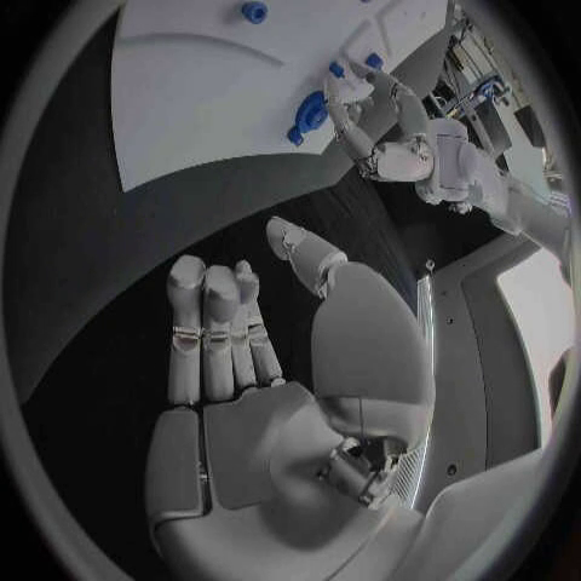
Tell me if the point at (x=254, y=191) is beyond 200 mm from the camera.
Yes.

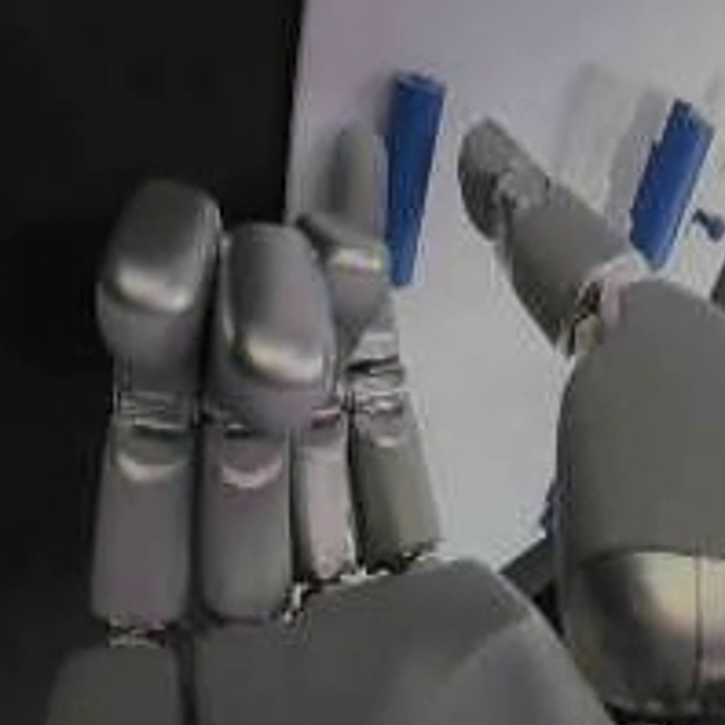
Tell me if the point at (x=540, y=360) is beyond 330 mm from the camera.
No.

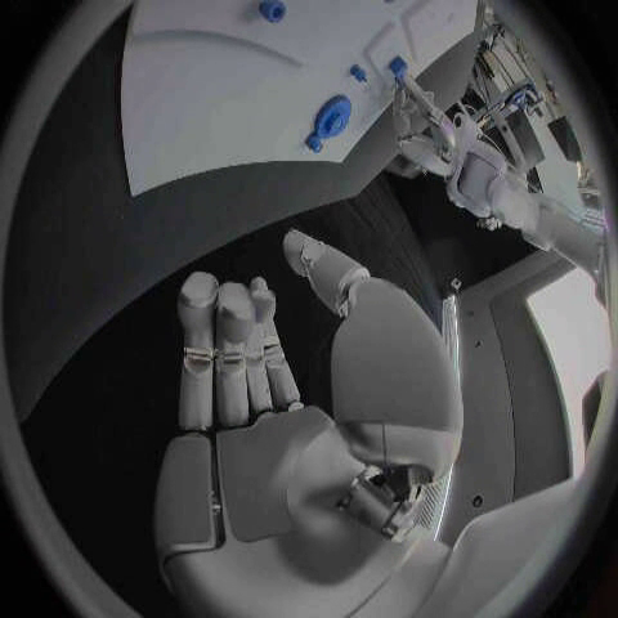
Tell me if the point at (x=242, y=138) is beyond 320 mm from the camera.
No.

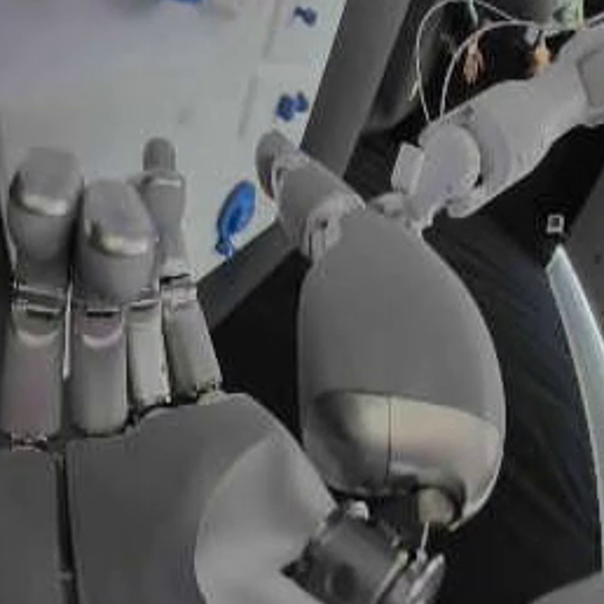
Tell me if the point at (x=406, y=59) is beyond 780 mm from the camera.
Yes.

